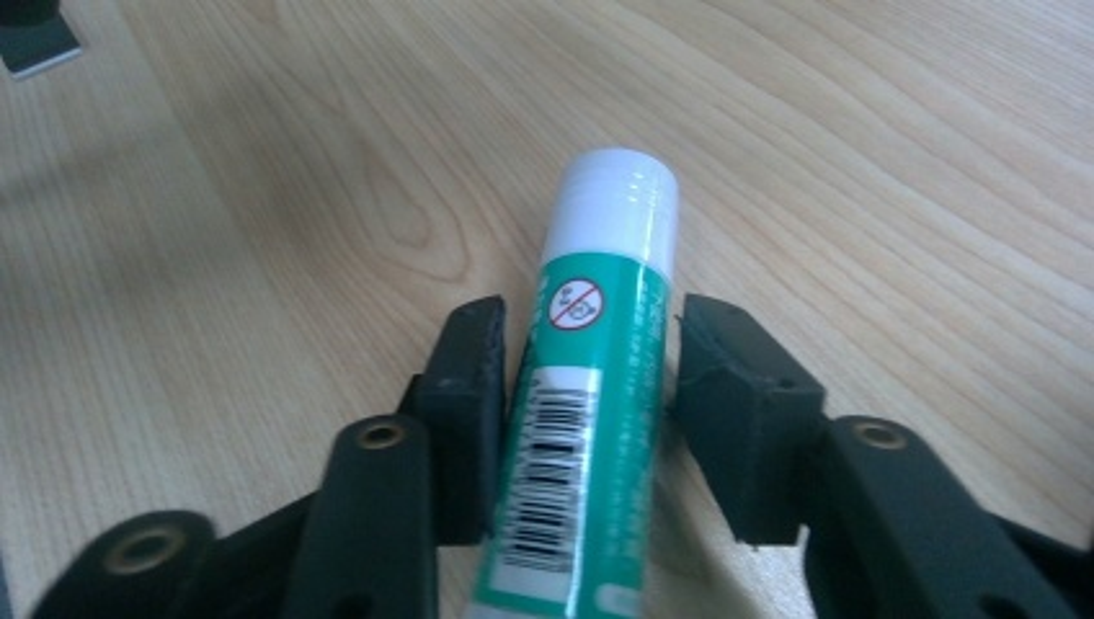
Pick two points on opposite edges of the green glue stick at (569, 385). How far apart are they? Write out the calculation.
True span ≈ 2.1 cm
Edge pixels: (518, 380), (660, 395)
Span in the image = √((660 − 518)² + (395 − 380)²) = 143 px
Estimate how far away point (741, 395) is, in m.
0.069
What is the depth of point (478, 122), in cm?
15.0
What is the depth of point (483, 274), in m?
0.125
